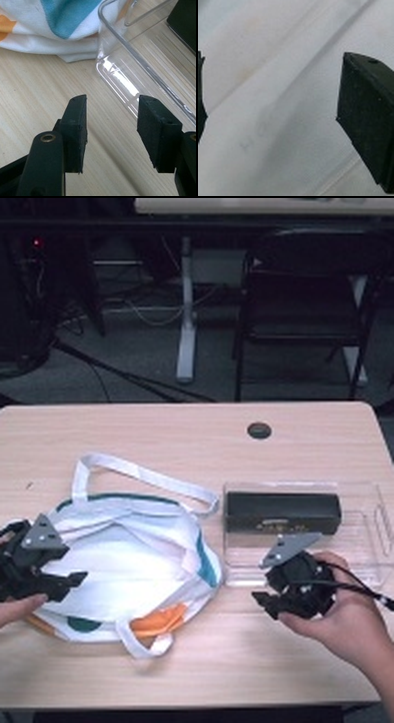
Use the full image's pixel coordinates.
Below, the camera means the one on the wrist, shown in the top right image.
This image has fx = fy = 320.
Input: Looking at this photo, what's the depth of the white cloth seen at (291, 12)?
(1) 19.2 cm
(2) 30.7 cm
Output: 1
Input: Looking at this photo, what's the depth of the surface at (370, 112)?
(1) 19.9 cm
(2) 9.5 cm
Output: 2
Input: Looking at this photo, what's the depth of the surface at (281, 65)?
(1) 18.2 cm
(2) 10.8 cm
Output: 1
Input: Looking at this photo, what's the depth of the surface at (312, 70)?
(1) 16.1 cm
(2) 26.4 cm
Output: 1
